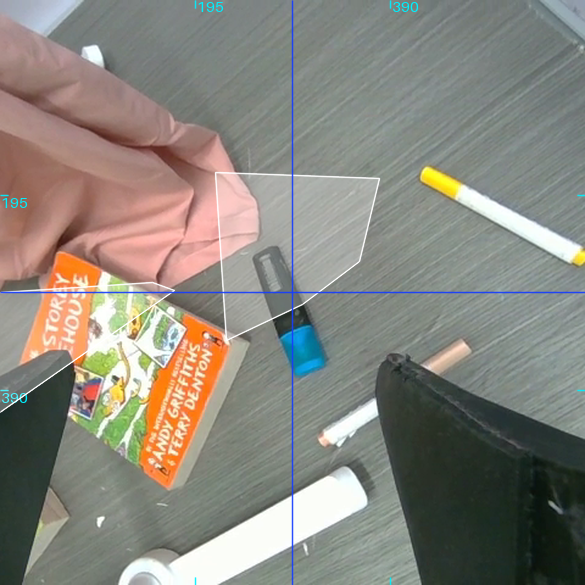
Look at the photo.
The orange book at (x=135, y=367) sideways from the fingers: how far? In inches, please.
2.9 inches left, more or less.
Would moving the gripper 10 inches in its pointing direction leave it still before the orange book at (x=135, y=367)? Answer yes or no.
No
